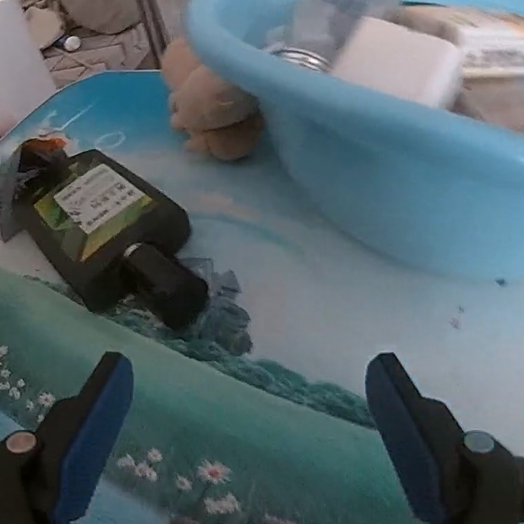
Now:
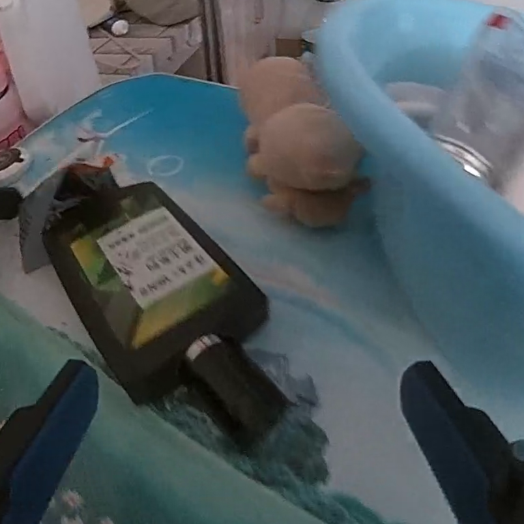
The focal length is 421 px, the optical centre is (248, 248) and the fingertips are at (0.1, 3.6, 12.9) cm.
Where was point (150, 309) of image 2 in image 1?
[94, 233]
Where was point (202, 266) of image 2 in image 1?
[133, 197]
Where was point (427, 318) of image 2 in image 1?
[333, 215]
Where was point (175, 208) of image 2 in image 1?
[112, 162]
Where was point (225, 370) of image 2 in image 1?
[154, 261]
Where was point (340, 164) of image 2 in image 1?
[227, 99]
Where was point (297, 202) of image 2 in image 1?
[211, 141]
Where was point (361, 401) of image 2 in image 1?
[277, 285]
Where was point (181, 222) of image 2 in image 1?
[116, 171]
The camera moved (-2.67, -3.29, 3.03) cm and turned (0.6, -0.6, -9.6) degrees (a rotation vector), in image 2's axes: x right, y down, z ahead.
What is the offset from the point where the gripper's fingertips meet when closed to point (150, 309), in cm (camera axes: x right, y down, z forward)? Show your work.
Same point in image 1: (94, 233)
Lens distortion: small
Corrected for the turn = (94, 233) rotated by (-0.6, 0.6, 9.6) degrees = (103, 212)
Parallax in y = 212 - 309 = -97 px
Pixels from centre = 212 - 248 = -36 px
Depth = (focal length * move down - pixels from centre * move ahead) / parallax = (421 * (-3.29) - (-36) * 3.03) / (-97) = (-1385.09 - (-109.08)) / (-97) = -1276.01 / (-97) = 13.2 cm
Right of the camera = (x - centre x) * depth / focal length = (150 - 248) * 13.2 / 421 = -3.1 cm
Down from the camera = (y - centre y) * depth / focal length = (309 - 248) * 13.2 / 421 = 1.9 cm
Offset = (right, down, depth) - fingertips = (-3.1, 1.9, 13.2) - (0.1, 3.6, 12.9) = (-3.2, -1.7, 0.3) cm
If I closed now, would that point be between the fingertips? maybe
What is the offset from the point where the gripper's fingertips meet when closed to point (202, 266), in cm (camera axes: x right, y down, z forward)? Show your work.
Same point in image 1: (133, 197)
Lens distortion: small
Corrected for the turn = (133, 197) rotated by (-0.6, 0.6, 9.6) degrees = (148, 184)
Parallax in y = 184 - 266 = -82 px
Pixels from centre = 184 - 248 = -64 px
Depth = (focal length * move down - pixels from centre * move ahead) / parallax = (421 * (-3.29) - (-64) * 3.03) / (-82) = (-1385.09 - (-193.92)) / (-82) = -1191.17 / (-82) = 14.5 cm
Right of the camera = (x - centre x) * depth / focal length = (202 - 248) * 14.5 / 421 = -1.6 cm
Down from the camera = (y - centre y) * depth / focal length = (266 - 248) * 14.5 / 421 = 0.6 cm
Offset = (right, down, depth) - fingertips = (-1.6, 0.6, 14.5) - (0.1, 3.6, 12.9) = (-1.7, -3.0, 1.6) cm
If I closed now, would that point be between the fingertips? no
